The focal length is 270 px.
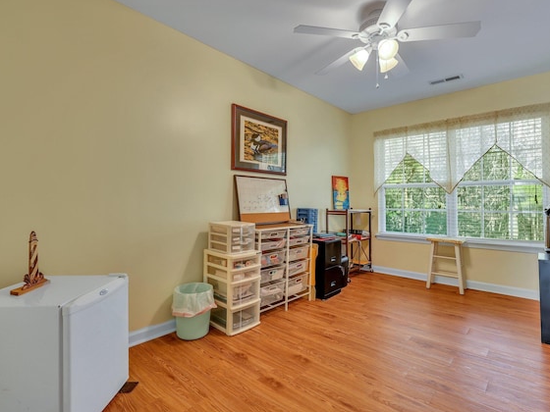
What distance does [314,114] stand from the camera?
3768mm

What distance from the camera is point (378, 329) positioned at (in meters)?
2.33

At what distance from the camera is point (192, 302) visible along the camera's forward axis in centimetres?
211

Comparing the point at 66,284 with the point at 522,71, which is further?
the point at 522,71

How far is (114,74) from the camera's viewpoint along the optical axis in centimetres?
200

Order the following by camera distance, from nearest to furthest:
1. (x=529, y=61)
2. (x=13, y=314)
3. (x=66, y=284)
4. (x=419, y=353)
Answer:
(x=13, y=314), (x=66, y=284), (x=419, y=353), (x=529, y=61)

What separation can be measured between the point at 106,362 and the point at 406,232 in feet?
12.9

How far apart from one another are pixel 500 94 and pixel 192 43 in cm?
360

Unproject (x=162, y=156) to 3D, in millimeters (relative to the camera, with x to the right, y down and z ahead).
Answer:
(-937, -415, 2254)

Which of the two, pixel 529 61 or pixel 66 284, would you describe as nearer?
pixel 66 284

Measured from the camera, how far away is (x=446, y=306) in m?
2.84

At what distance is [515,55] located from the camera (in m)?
2.57

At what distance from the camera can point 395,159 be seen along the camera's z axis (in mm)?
4061

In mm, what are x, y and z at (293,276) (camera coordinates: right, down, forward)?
(208, 783, 2957)

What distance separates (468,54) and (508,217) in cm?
204

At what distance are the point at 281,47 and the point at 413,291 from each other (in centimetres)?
320

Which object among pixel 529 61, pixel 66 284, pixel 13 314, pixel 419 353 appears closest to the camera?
pixel 13 314

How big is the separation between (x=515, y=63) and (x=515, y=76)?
0.40 meters

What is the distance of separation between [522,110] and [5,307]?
4.76 meters

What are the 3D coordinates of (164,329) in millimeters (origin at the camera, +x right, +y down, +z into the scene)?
(-922, 1034, 2255)

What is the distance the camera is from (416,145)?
12.6 feet

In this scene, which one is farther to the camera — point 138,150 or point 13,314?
point 138,150

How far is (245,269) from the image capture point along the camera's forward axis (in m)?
2.32
